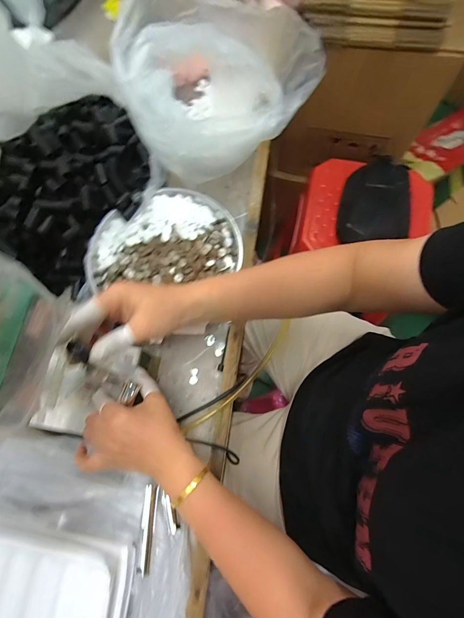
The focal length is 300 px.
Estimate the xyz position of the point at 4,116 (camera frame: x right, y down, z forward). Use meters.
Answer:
(-0.255, -0.209, 0.351)

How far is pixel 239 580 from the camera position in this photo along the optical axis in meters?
0.26

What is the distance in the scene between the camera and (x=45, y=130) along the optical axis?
48.0 centimetres

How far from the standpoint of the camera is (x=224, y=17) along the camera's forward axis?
0.47m

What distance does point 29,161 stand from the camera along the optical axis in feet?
1.52

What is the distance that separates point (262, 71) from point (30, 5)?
483 millimetres

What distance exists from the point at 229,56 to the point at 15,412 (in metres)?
0.57

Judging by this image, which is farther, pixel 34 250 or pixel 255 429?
pixel 255 429

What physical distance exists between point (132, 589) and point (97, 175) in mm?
562

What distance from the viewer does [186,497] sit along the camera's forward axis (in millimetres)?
288

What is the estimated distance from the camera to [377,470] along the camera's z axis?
245 millimetres

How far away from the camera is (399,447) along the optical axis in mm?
247

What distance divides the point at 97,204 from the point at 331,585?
1.839 feet

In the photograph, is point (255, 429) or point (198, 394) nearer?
point (198, 394)

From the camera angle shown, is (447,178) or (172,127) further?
(447,178)

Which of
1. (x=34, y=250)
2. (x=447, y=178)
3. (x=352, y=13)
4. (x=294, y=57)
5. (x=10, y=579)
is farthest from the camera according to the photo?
(x=447, y=178)

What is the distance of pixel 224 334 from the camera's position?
454 millimetres

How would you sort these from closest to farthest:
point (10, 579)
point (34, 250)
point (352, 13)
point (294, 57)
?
point (10, 579)
point (34, 250)
point (294, 57)
point (352, 13)

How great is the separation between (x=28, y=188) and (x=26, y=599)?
1.770 ft

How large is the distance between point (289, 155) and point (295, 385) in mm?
654

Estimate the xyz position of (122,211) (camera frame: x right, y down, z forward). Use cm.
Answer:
(-17.3, -14.5, 48.2)

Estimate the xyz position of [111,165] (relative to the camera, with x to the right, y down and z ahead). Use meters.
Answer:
(-0.182, -0.207, 0.468)

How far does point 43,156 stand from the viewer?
0.46 m
